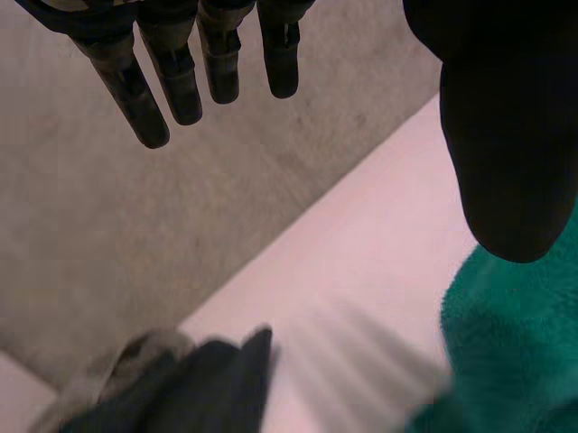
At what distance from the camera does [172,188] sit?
25.56 inches

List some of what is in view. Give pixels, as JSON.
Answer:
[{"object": "green cloth", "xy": [515, 343]}]

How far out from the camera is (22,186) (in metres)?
0.57

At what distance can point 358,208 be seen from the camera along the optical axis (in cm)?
56.7

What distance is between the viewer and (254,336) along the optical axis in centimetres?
39.2

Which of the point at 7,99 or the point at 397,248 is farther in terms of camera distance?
the point at 7,99

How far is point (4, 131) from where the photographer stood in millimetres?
559

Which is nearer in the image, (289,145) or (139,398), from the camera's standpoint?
(139,398)

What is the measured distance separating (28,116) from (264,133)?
15.41 inches

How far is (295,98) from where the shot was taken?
0.70 metres

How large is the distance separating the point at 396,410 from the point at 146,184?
54.7cm

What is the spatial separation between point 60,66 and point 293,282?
0.51 metres

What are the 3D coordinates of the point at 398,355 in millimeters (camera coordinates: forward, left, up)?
(286, -88, -111)

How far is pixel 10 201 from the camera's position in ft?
1.88

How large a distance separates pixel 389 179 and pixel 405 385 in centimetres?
37.8

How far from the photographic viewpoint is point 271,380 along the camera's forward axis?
364mm

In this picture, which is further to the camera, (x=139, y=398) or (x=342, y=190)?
(x=342, y=190)

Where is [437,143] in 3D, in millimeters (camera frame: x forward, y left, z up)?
(564, -236, 121)
